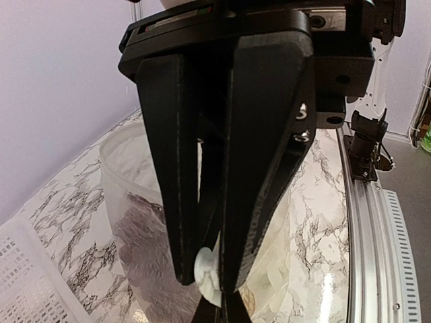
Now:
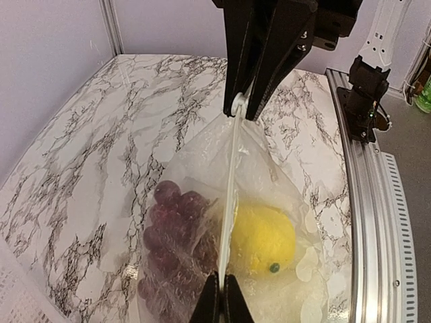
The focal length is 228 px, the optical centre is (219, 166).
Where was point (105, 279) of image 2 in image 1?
[114, 280]
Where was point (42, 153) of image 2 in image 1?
[74, 174]
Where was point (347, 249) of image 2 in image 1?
[344, 273]
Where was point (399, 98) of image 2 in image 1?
[404, 142]
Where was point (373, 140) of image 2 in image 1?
[375, 179]
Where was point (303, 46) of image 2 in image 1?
moved
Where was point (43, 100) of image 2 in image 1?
[80, 131]
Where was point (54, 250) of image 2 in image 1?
[72, 252]
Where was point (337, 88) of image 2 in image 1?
[344, 136]
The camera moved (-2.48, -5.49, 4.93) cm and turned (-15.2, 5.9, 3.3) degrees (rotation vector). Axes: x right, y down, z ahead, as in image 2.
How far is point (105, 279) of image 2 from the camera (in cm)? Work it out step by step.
Match in image 1: (114, 280)
Lens distortion: too large to triangulate
Depth ≈ 26.7 cm
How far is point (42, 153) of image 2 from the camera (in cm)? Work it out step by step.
Match in image 1: (74, 174)
Lens distortion: too large to triangulate
Depth ≈ 41.3 cm
